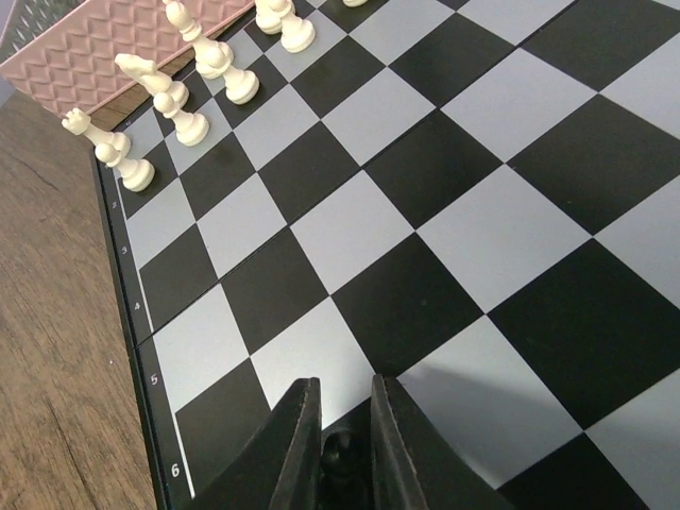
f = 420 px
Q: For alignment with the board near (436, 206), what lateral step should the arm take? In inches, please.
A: 1.0 in to the right
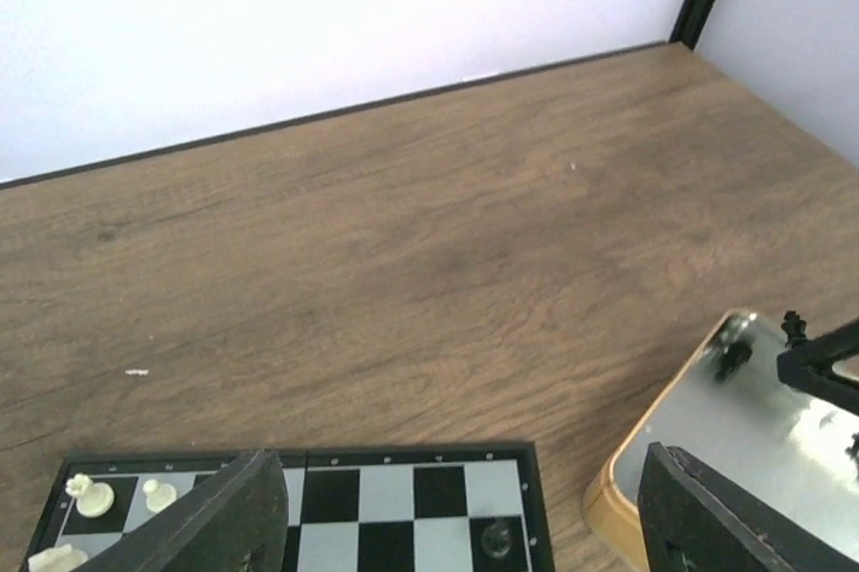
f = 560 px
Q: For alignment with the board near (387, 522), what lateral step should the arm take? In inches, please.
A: 1.7 in to the left
